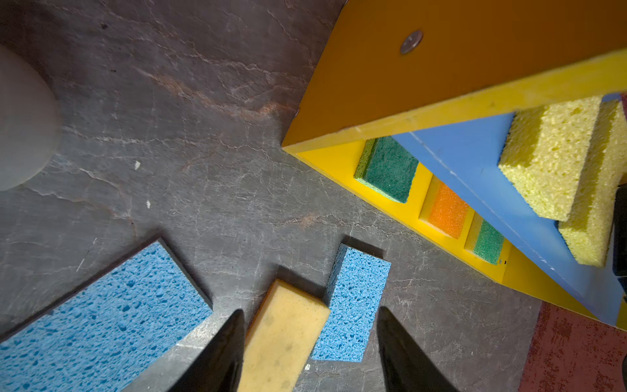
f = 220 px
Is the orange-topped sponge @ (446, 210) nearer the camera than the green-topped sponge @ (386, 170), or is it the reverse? The green-topped sponge
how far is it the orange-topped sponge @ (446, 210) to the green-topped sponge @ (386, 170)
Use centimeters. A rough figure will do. 12 cm
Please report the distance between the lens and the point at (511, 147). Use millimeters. 132 mm
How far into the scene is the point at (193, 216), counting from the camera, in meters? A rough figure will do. 0.19 m
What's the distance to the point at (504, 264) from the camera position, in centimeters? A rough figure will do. 43 cm
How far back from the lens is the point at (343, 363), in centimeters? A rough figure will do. 28 cm
